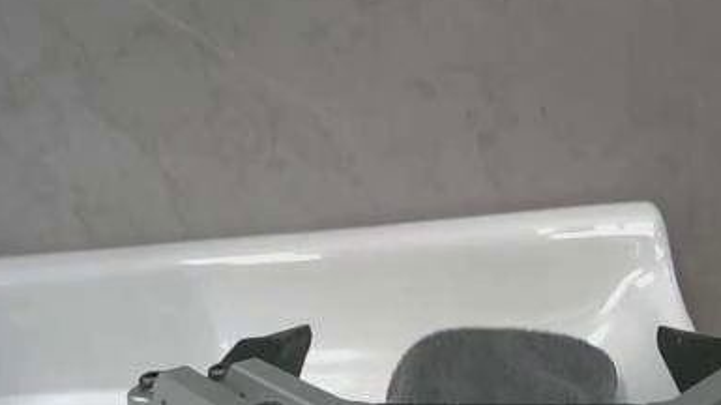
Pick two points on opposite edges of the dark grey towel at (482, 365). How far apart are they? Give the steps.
Physical size ≈ 8.5 cm
Opposite edges: (396, 365), (615, 365)
Apparent size = 615 − 396 = 219 px
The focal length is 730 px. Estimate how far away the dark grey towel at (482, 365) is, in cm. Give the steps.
Distance from the camera = focal length × physical size ÷ apparent size = 730 × 8.5 ÷ 219 = 28.3 cm
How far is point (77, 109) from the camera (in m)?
0.334
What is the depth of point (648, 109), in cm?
33.2
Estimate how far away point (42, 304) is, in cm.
35.0
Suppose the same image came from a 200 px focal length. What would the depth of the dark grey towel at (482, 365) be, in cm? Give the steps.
Distance from the camera = focal length × physical size ÷ apparent size = 200 × 8.5 ÷ 219 = 7.8 cm
